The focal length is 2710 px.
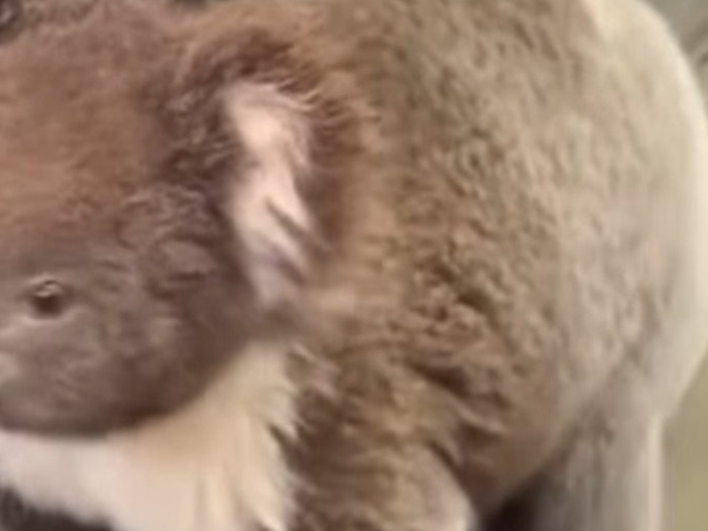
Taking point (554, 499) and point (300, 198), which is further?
point (554, 499)

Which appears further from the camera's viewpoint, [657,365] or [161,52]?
[657,365]

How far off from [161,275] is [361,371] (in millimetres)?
172

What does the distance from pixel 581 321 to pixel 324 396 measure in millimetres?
195

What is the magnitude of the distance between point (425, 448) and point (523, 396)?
0.24 feet

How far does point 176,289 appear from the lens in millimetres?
1214

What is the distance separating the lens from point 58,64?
123 centimetres

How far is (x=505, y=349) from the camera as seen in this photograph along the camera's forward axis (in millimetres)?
1431

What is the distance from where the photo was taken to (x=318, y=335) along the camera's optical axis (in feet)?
4.29

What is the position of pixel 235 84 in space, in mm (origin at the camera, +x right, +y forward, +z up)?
(-53, 1199, 80)

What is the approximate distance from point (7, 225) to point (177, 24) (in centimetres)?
13

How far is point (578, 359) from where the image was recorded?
4.84 ft

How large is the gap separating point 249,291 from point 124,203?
0.07 m

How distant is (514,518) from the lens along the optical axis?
1595mm

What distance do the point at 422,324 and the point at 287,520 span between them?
123mm

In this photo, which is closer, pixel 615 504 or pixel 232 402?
pixel 232 402

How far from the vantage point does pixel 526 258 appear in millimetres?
1435

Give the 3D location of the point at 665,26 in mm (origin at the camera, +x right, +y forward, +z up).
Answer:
(187, 1637, 144)

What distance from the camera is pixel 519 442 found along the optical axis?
1.47 metres

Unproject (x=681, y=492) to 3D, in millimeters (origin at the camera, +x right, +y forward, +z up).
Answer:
(229, 1907, -159)

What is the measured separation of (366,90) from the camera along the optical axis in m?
1.36
